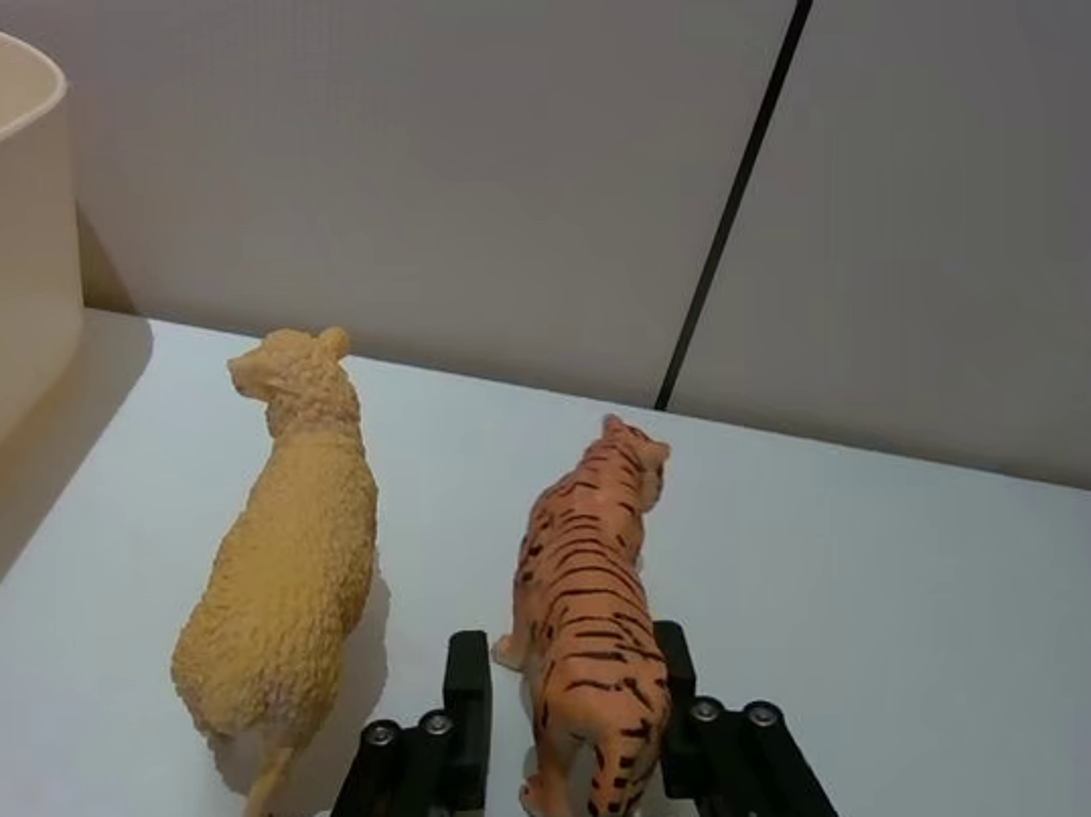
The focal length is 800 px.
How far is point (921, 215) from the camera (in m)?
0.27
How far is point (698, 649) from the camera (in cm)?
22.9
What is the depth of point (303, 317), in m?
0.30
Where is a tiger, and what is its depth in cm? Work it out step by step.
Position in the image: (589, 607)
Endpoints: (514, 618), (651, 618)
Size in pixels = 651 - 514 = 137 px
Physical size: about 2.9 cm
Distance from the camera = focal length * physical size / size in pixels = 800 * 2.9 / 137 = 16.9 cm
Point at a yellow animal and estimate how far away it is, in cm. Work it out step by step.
Position in the image: (288, 568)
Endpoints: (209, 572), (366, 603)
Size in pixels = sqrt((366 - 209)^2 + (603 - 572)^2) = 160 px
Physical size: about 2.8 cm
Distance from the camera = focal length * physical size / size in pixels = 800 * 2.8 / 160 = 14.0 cm
